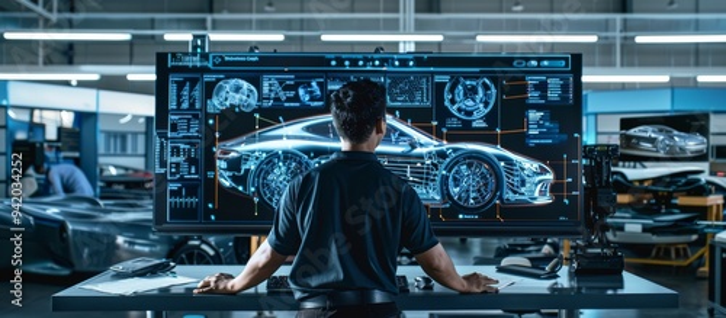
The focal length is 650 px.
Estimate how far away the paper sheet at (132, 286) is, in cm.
202.9
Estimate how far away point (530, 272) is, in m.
2.22
